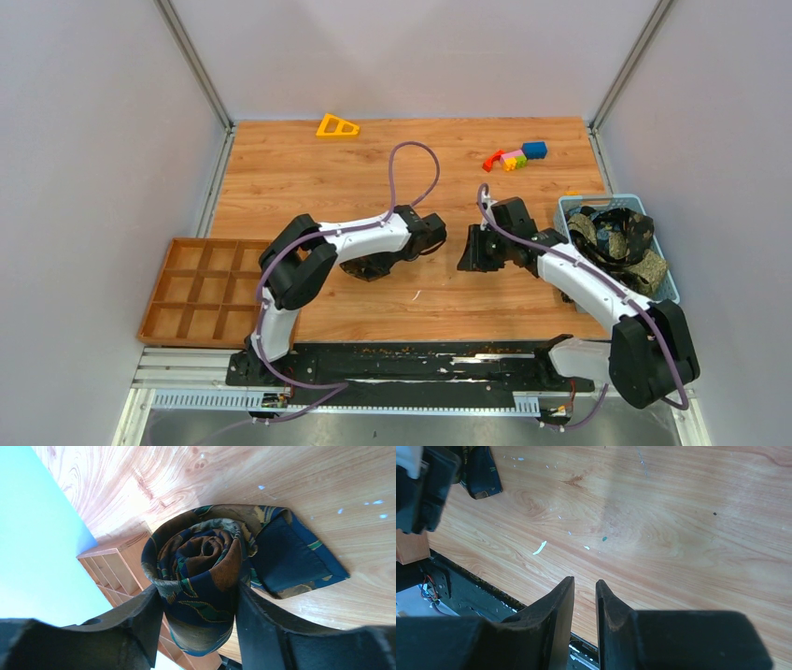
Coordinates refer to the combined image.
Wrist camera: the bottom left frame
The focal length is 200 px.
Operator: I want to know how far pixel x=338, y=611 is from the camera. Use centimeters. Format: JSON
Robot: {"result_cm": 14.3}
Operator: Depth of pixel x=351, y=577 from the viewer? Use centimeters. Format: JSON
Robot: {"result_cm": 12.4}
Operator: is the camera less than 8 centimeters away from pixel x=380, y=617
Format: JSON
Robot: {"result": false}
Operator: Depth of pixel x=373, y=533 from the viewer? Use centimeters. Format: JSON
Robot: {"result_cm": 10.4}
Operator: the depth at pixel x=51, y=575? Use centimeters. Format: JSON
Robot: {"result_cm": 47.9}
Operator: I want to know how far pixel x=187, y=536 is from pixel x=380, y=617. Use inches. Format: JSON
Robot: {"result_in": 5.3}
